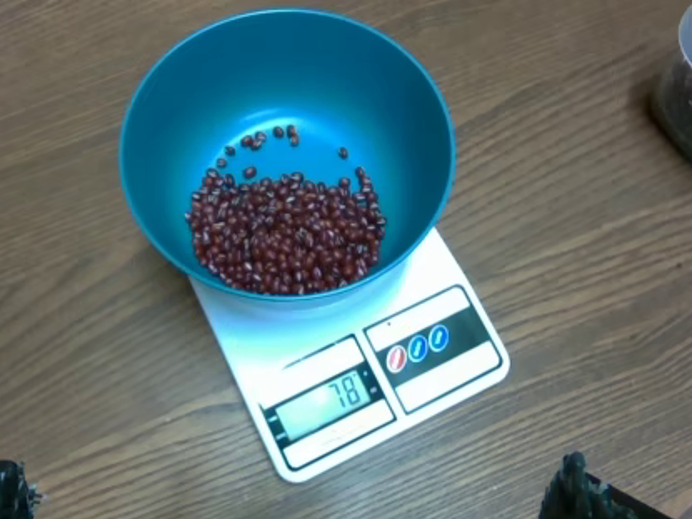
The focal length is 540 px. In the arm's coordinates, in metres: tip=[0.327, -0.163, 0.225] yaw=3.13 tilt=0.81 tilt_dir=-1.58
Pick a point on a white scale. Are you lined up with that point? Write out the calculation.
White scale: at (352, 364)
Where the gripper would land if lowered straight down: (289, 500)
Error right in the picture ~ 0.036 m
Error up in the picture ~ 0.075 m
Picture right, in the arm's axes = (cos(yaw), sin(yaw)) = (cos(3.13), sin(3.13)) = (-1.000, 0.012)
Picture up, in the arm's axes = (-sin(yaw), cos(yaw)) = (-0.012, -1.000)
Move = error right * picture right + error up * picture up = 0.036 * (-1.000, 0.012) + 0.075 * (-0.012, -1.000) = (-0.037, -0.075) m
New position = tip + move = (0.327, -0.163) + (-0.037, -0.075) = (0.290, -0.238) m
Length of the move = sqrt((-0.037)**2 + (-0.075)**2) = 0.084 m
Lined up (within 0.02 m)? 0.084 >= 0.02, so no
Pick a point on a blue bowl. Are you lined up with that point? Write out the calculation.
Blue bowl: at (279, 67)
Where the gripper would land if lowered straight down: (289, 500)
Error right in the picture ~ -0.010 m
Error up in the picture ~ 0.242 m
Picture right, in the arm's axes = (cos(yaw), sin(yaw)) = (cos(3.13), sin(3.13)) = (-1.000, 0.012)
Picture up, in the arm's axes = (-sin(yaw), cos(yaw)) = (-0.012, -1.000)
Move = error right * picture right + error up * picture up = -0.010 * (-1.000, 0.012) + 0.242 * (-0.012, -1.000) = (0.007, -0.242) m
New position = tip + move = (0.327, -0.163) + (0.007, -0.242) = (0.334, -0.405) m
Length of the move = sqrt(0.007**2 + (-0.242)**2) = 0.242 m
Lined up (within 0.02 m)? 0.242 >= 0.02, so no
